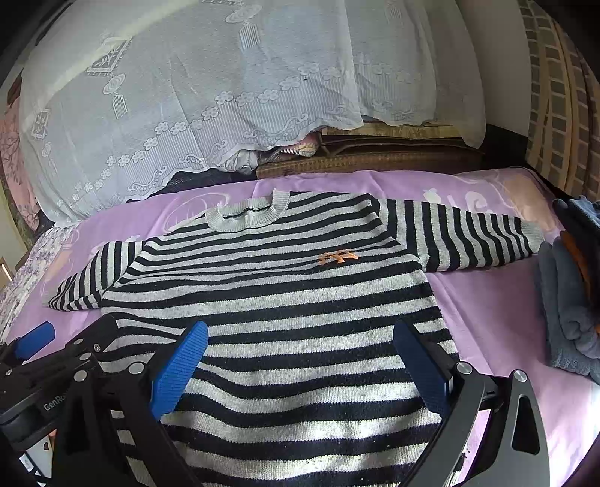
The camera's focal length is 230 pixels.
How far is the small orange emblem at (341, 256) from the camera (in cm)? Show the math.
True size: about 4.5 cm
Edges: (318, 261), (355, 254)
Size in pixels = sqrt((355 - 318)^2 + (261 - 254)^2) = 38 px
Distance = focal length * true size / size in pixels = 230 * 4.5 / 38 = 27.2 cm
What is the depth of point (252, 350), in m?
0.19
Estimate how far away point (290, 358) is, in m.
0.18
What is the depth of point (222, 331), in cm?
21.0
